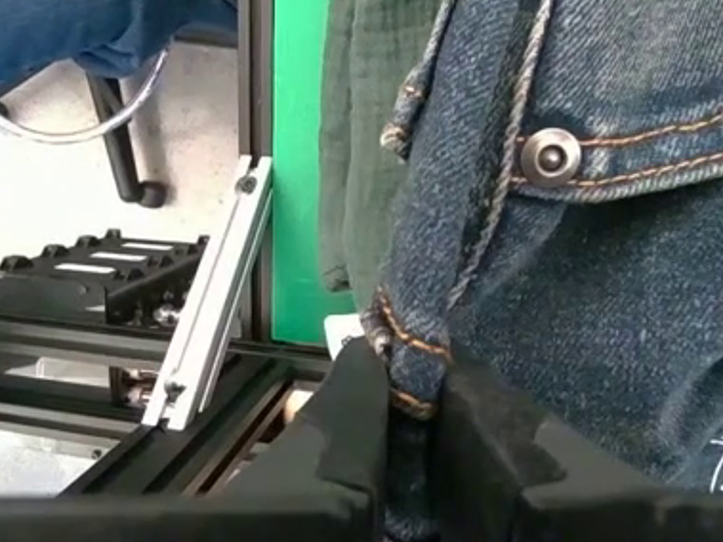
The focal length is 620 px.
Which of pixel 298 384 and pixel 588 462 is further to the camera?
pixel 298 384

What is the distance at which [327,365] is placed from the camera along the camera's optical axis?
344 mm

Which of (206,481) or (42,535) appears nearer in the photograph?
(42,535)

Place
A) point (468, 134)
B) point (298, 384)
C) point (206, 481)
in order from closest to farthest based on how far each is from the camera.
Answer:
point (468, 134) < point (206, 481) < point (298, 384)

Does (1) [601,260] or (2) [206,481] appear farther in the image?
(2) [206,481]

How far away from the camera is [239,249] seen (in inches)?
12.22

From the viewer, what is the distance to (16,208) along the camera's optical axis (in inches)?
52.42

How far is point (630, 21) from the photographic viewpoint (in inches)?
3.95

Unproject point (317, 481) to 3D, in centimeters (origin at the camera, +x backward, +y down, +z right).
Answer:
(-5.7, 2.0, -0.4)

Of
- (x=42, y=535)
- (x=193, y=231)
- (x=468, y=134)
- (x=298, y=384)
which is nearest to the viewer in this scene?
(x=42, y=535)

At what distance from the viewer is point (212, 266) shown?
0.302m

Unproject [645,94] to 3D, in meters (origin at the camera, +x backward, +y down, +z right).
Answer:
(-0.102, -0.029, 0.047)

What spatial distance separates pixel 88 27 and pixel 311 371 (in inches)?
21.35

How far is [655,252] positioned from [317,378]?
250 mm

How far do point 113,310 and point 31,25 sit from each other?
43.1 centimetres

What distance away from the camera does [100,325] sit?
15.14 inches

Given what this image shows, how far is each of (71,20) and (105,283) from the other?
0.408 metres

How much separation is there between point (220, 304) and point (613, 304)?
8.17 inches

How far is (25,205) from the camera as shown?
132.6 cm

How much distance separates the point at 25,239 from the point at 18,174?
144 mm

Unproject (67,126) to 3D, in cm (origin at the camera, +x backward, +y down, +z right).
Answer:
(-126.8, -30.3, -61.9)

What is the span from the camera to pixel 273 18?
0.324 metres

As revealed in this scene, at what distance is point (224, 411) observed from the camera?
28.4cm
